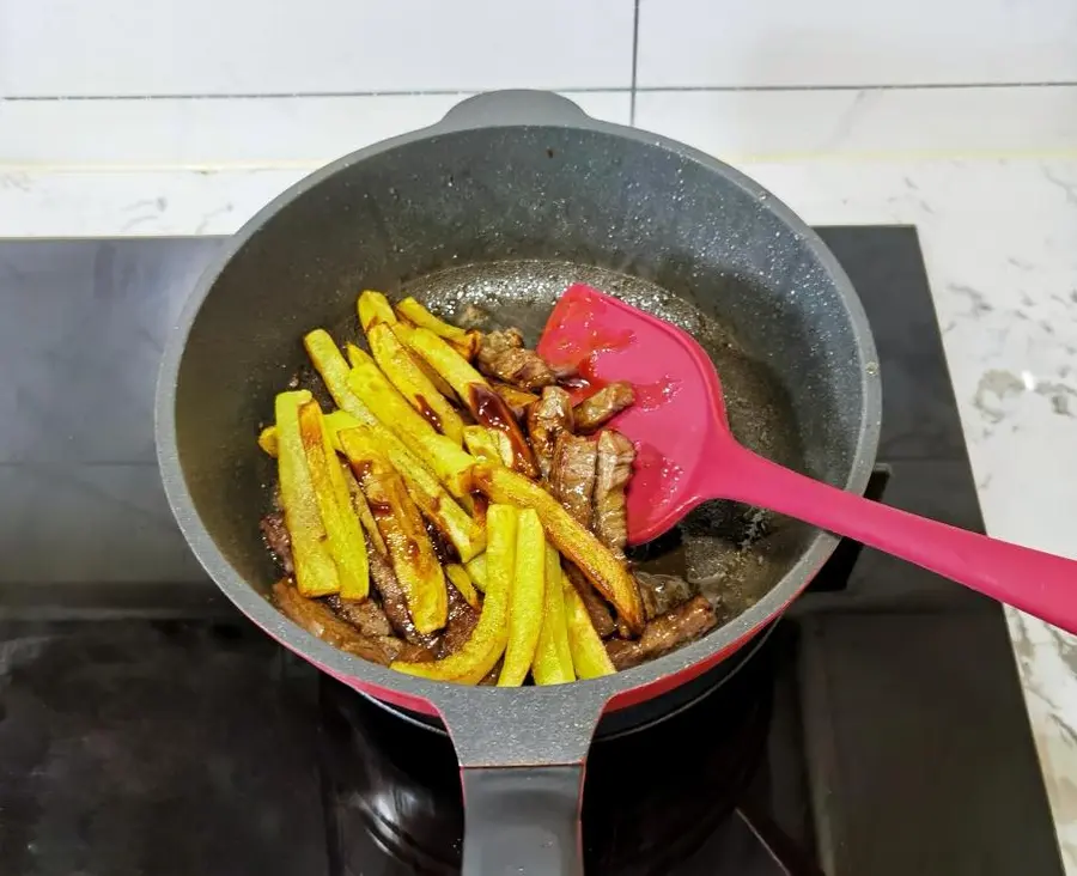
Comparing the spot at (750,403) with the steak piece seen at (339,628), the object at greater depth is the spot at (750,403).
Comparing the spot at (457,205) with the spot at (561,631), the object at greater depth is the spot at (457,205).
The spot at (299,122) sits six hundred ninety-four millimetres from the camera.
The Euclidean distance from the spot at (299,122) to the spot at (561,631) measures two hundred ninety-six millimetres.
